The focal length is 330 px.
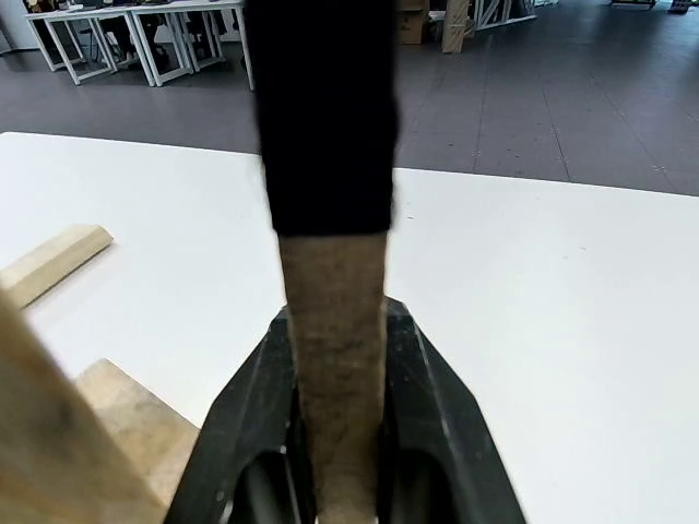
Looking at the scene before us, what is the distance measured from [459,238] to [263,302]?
0.581 feet

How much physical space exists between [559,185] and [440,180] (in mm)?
120

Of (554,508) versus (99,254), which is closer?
(554,508)

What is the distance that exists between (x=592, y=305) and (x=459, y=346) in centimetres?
10.4

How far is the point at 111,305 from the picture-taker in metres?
0.260

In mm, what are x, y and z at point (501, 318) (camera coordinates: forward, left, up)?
(228, -106, -26)

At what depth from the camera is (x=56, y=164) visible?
1.537 ft

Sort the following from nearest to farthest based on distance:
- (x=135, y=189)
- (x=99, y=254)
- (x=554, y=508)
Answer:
(x=554, y=508)
(x=99, y=254)
(x=135, y=189)

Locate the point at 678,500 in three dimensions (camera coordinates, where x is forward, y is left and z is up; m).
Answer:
(0.145, -0.151, -0.100)

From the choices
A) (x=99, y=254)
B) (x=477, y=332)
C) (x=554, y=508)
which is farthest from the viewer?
(x=99, y=254)

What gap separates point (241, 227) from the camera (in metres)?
0.326

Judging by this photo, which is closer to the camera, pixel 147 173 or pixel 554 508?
pixel 554 508

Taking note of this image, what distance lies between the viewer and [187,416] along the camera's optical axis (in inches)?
7.45

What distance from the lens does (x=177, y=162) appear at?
447 millimetres

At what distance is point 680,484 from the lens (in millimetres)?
150

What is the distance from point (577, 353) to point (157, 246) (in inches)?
13.62

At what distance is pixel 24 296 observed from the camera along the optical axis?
0.821ft

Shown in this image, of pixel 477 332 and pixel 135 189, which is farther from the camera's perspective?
pixel 135 189

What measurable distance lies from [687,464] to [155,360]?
298 millimetres

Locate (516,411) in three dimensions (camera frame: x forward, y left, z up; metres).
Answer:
(0.181, -0.092, -0.071)

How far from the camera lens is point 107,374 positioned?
18.1 centimetres

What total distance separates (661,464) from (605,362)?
0.190 feet

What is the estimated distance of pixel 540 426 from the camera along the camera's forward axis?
0.573 ft
